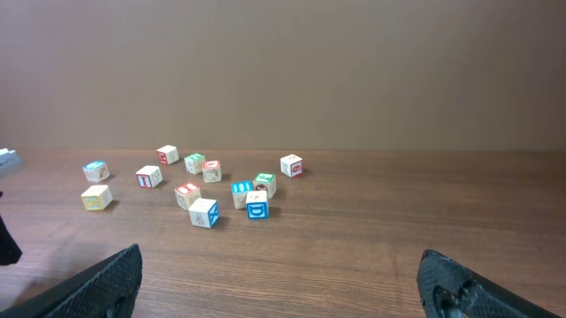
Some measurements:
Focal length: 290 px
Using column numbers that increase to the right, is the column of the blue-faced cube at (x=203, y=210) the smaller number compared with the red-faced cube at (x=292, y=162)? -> Yes
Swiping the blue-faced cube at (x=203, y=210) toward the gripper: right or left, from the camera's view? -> Right
